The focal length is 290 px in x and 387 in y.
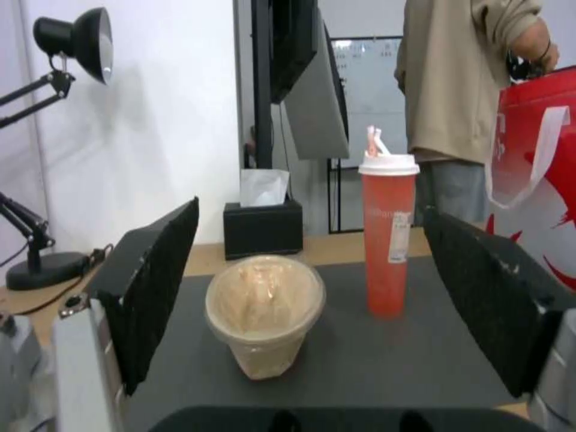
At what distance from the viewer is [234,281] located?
439mm

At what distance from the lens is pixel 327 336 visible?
418 mm

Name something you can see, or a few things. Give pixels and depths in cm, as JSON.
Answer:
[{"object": "bowl", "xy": [264, 312], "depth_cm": 43.1}]

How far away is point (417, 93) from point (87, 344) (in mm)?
1355

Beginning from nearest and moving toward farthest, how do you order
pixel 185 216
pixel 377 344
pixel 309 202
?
1. pixel 185 216
2. pixel 377 344
3. pixel 309 202

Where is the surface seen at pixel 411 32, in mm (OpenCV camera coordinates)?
(538, -603, 1268)

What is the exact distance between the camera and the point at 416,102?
123.2 cm

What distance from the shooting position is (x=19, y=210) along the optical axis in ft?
2.073

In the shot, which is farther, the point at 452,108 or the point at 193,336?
the point at 452,108

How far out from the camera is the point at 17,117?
24.40 inches

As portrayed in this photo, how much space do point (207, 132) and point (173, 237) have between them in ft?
2.563

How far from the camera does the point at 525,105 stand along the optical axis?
0.489m

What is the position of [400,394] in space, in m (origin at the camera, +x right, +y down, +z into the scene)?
(0.123, 0.145, 0.316)

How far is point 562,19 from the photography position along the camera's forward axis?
2.739 m

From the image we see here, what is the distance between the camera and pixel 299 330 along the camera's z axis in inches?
11.82

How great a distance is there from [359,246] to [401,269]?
0.337m

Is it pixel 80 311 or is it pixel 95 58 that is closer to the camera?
pixel 80 311

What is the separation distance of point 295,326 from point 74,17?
0.895 metres
